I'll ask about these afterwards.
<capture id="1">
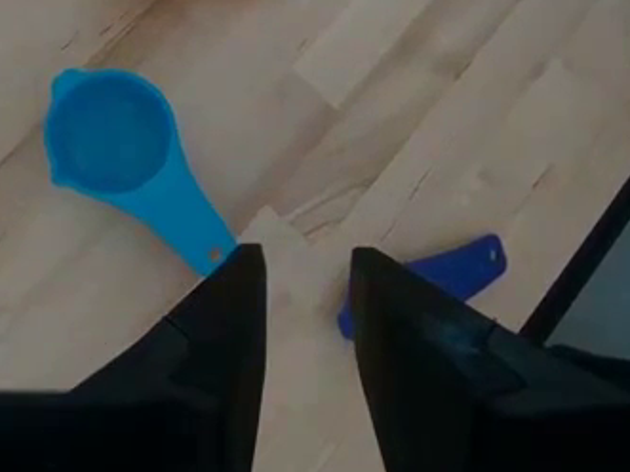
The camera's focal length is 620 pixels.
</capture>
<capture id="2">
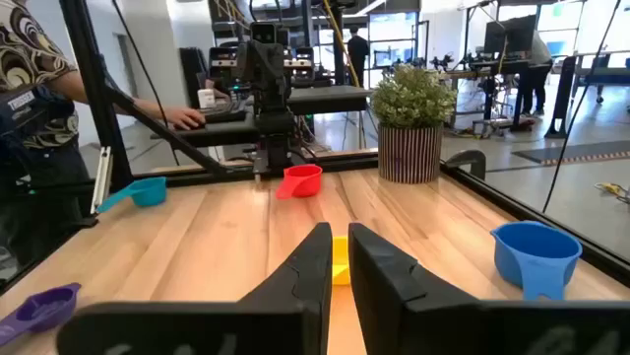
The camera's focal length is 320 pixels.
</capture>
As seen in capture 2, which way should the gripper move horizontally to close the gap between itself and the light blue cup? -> right
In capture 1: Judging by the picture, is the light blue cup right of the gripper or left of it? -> left
